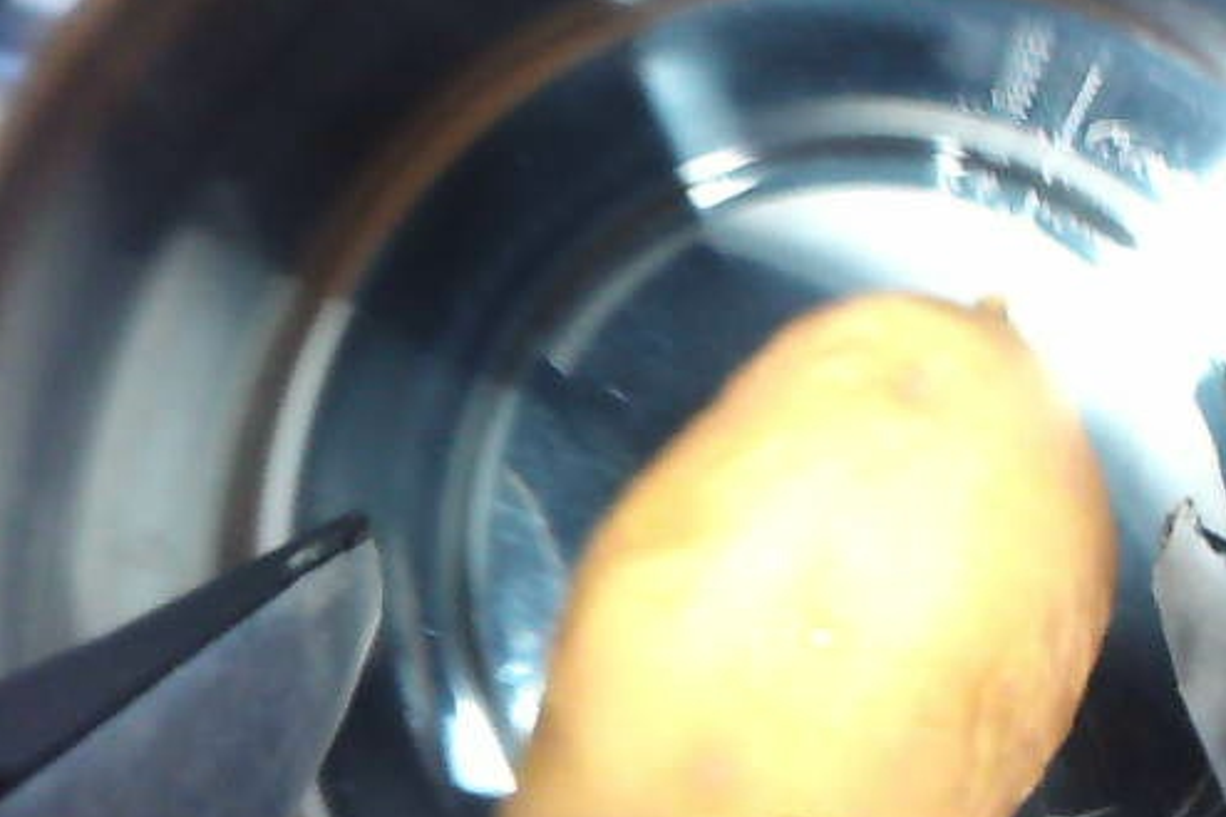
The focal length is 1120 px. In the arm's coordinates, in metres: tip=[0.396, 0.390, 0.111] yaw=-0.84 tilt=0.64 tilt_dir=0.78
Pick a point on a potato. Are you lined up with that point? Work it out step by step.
Potato: pixel (815, 604)
Going straight down, the gripper lands at: (770, 543)
Error right in the image ≈ 0.005 m
Error up in the image ≈ -0.007 m
Image right, in the arm's axes = (cos(yaw), sin(yaw)) = (cos(-0.84), sin(-0.84)) = (0.667, -0.745)
Image up, in the arm's axes = (-sin(yaw), cos(yaw)) = (0.745, 0.667)
Move = error right · image right + error up · image up = 0.005 · (0.667, -0.745) + (-0.007) · (0.745, 0.667) = (-0.002, -0.008) m
Goal = tip + move = (0.396, 0.390) + (-0.002, -0.008) = (0.394, 0.382) m
Length of the move = √((-0.002)² + (-0.008)²) = 0.008 m
Lined up (within 0.02 m)? 0.008 < 0.02, so yes
